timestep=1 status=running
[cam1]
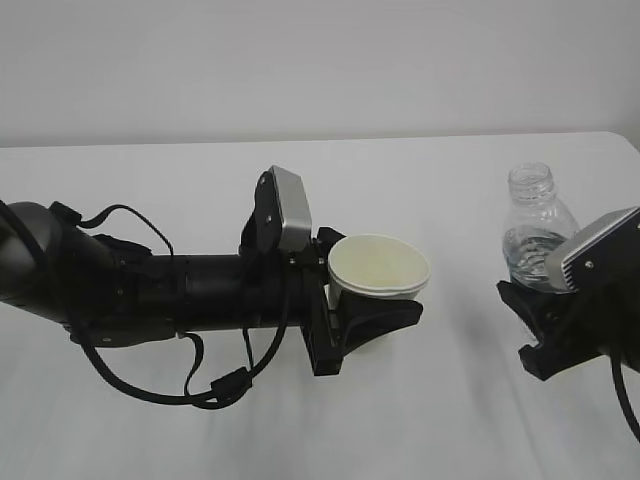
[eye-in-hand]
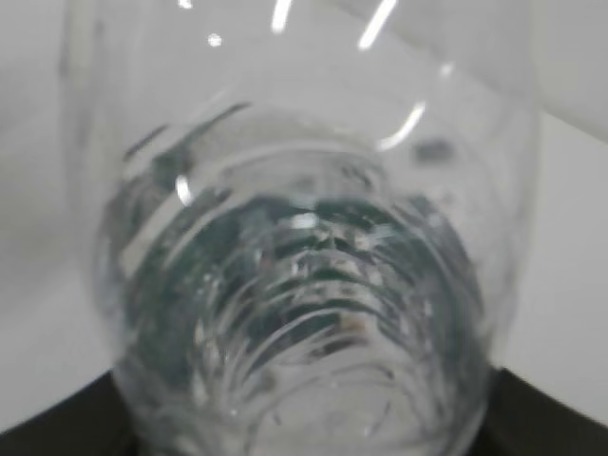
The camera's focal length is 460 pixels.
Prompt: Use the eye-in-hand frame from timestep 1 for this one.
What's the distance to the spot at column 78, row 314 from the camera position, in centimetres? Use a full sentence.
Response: The distance between the lens and the spot at column 78, row 314 is 21.7 cm.

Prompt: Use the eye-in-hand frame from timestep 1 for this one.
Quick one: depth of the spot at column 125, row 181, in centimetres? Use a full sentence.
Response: The distance between the lens and the spot at column 125, row 181 is 27.2 cm.

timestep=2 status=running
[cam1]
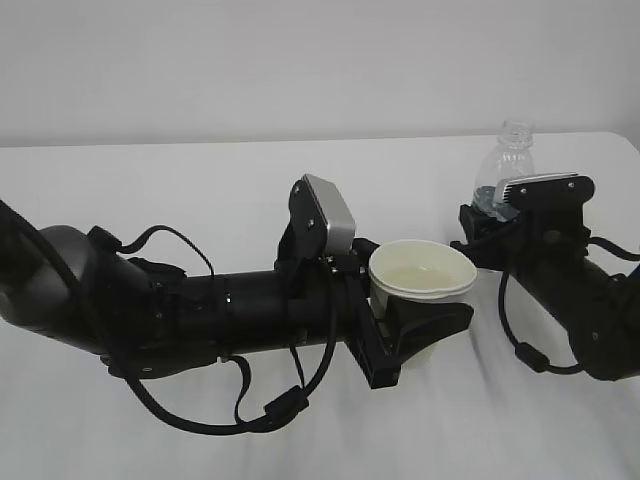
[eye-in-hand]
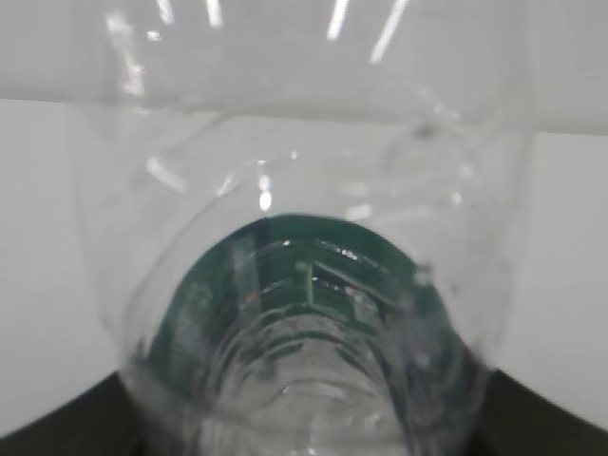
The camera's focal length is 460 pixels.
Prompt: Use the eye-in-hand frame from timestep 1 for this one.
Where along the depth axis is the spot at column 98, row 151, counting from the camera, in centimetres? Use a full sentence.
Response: Measured from the camera, the spot at column 98, row 151 is 28.3 cm away.

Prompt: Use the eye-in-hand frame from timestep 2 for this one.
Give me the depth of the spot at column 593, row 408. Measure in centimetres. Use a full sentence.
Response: The spot at column 593, row 408 sits 16.8 cm from the camera.

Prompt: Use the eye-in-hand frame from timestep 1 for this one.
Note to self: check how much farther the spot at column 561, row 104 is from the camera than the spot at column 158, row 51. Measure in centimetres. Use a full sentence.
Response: Along the optical axis, the spot at column 561, row 104 is offset behind the spot at column 158, row 51 by 11.2 cm.

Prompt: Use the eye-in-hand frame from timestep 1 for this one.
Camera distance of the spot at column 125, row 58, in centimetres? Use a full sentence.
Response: The spot at column 125, row 58 has a depth from the camera of 34.0 cm.

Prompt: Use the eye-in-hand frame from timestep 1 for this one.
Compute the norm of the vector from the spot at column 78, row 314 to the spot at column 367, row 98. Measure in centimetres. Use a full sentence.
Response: From the spot at column 78, row 314 to the spot at column 367, row 98 it is 25.2 cm.

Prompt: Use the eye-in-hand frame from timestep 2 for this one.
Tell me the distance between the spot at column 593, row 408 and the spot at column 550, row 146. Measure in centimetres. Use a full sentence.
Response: The estimated distance from the spot at column 550, row 146 to the spot at column 593, row 408 is 21.0 cm.

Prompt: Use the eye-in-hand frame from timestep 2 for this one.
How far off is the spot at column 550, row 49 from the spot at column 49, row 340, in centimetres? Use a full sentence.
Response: As the crow flies, the spot at column 49, row 340 to the spot at column 550, row 49 is 34.1 cm.

